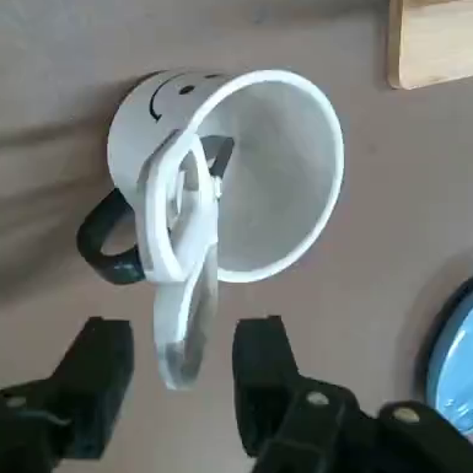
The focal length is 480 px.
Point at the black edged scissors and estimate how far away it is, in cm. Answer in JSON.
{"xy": [199, 245], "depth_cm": 16.5}
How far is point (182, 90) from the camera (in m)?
0.21
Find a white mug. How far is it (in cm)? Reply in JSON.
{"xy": [293, 177], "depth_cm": 24.9}
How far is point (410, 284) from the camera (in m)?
0.45
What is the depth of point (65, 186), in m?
0.25
